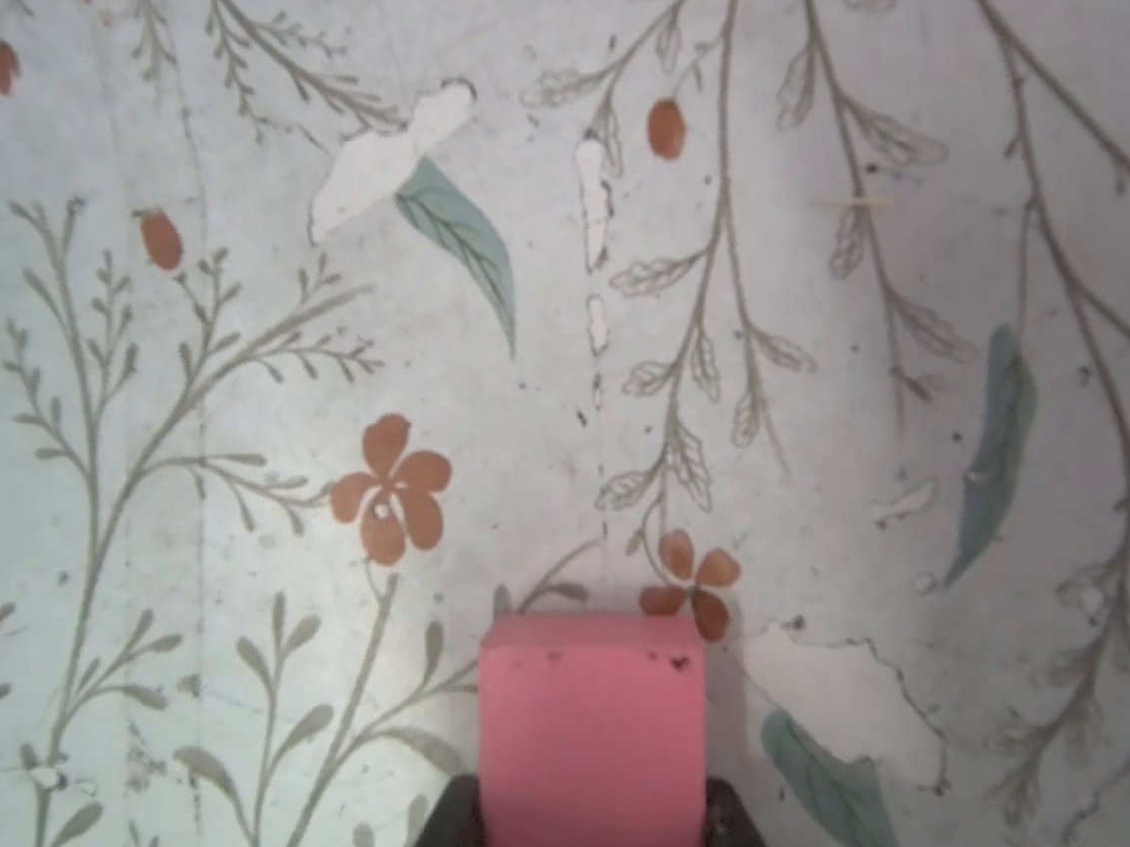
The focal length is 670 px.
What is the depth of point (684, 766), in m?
0.084
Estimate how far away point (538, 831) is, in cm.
8.4
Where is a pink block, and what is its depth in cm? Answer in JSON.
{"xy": [589, 684], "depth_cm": 8.4}
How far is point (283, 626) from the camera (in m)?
0.102
